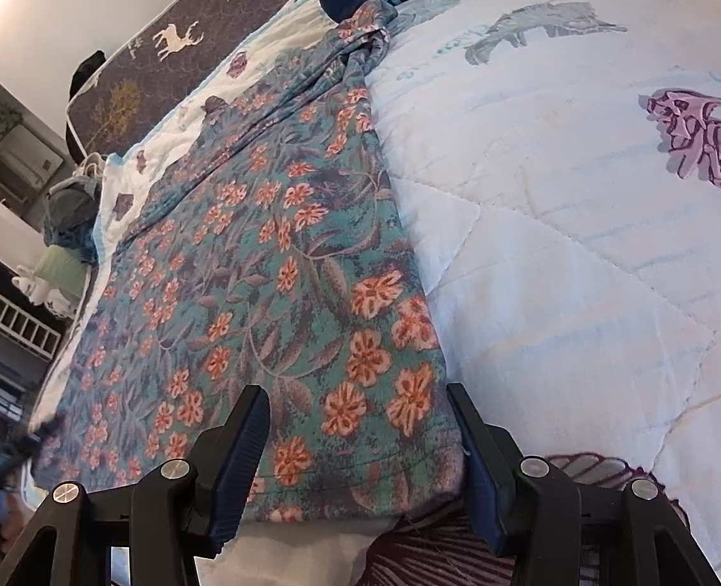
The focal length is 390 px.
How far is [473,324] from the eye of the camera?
0.400 ft

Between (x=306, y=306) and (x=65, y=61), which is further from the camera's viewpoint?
(x=65, y=61)

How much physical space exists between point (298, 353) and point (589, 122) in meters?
0.159

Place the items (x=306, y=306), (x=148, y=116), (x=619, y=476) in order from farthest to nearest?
1. (x=148, y=116)
2. (x=306, y=306)
3. (x=619, y=476)

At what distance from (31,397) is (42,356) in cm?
58.6

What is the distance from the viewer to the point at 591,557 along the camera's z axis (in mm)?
65

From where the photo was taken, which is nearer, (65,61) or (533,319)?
(533,319)

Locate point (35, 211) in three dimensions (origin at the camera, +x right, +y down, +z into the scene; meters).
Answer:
(-3.097, -0.781, 2.721)

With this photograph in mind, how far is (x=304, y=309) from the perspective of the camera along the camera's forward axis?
165 millimetres

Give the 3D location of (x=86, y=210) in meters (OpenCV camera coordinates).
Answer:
(-1.016, -0.306, 1.175)

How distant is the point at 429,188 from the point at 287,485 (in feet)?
0.440

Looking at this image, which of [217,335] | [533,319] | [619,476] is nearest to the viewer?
[619,476]

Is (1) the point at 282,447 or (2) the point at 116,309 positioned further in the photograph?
(2) the point at 116,309

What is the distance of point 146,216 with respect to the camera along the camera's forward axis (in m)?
0.455

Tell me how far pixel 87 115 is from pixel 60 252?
608 millimetres

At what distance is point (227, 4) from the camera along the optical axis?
3.195 ft

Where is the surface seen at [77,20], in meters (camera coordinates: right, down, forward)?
(-1.237, -1.204, 1.058)

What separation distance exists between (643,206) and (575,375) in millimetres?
65

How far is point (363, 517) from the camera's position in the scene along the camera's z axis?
0.351 ft

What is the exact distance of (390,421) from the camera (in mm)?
114

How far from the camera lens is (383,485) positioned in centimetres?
10.5

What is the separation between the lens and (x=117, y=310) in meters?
0.339

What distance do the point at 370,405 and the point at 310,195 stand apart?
127mm
